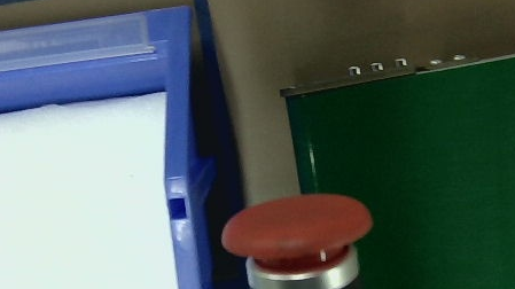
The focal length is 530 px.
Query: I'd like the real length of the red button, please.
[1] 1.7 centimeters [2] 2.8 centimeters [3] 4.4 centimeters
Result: [3]
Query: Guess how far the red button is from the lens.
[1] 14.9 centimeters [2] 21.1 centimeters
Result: [1]
